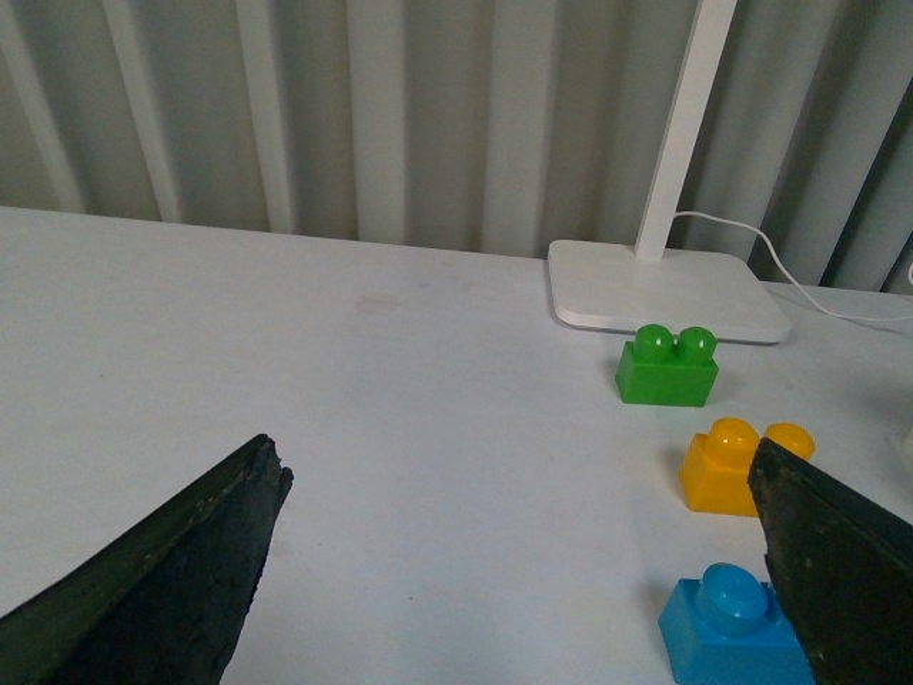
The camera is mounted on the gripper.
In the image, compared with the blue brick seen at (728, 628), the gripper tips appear higher.
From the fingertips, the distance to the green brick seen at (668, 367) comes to 13.2 in.
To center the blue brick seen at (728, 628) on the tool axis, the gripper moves 4.1 in right and 5.8 in down.
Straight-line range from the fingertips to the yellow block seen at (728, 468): 10.6 in.
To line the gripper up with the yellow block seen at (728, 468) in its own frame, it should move 5.8 in right and 5.9 in down.
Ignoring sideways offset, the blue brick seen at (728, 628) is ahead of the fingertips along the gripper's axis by 2.7 in.
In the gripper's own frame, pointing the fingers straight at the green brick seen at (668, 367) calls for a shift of 5.6 in right and 5.6 in down.
